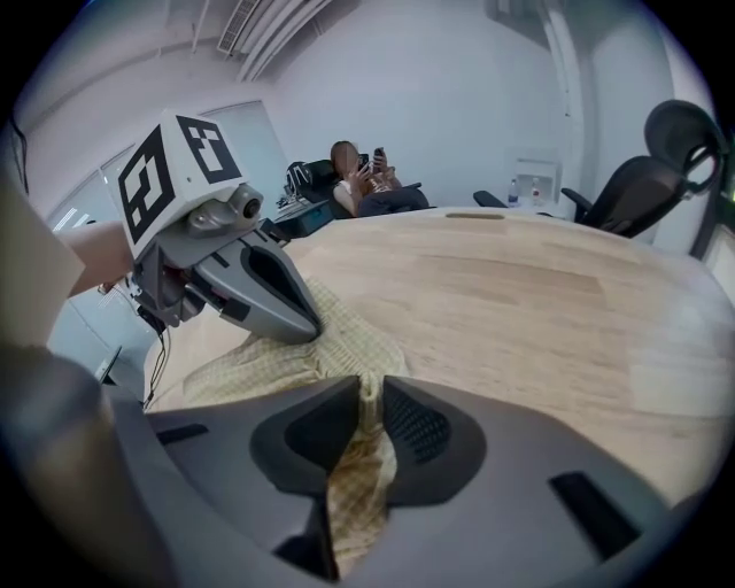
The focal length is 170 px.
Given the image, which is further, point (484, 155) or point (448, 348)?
point (484, 155)

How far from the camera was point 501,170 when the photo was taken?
106.7 cm

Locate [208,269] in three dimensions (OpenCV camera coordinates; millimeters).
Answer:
(-97, -13, 82)

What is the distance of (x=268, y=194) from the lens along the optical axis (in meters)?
1.94

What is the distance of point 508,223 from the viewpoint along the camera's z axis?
25.3cm

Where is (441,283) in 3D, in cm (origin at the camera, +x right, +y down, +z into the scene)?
(8.4, -0.8, 19.0)

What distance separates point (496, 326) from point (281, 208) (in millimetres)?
2164

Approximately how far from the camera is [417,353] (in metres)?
0.14

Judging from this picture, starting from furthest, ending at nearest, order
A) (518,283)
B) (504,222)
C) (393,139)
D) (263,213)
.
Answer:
(263,213) → (393,139) → (504,222) → (518,283)

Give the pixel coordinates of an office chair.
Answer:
(655, 171)

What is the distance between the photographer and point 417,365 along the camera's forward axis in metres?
0.13

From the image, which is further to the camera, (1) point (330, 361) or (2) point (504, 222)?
(2) point (504, 222)

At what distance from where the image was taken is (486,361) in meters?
0.11

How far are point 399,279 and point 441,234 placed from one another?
0.442 feet

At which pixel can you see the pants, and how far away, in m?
(346, 345), 0.146 m

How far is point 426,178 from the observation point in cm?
146.0

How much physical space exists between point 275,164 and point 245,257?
107.67 inches

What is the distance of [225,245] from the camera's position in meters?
0.10
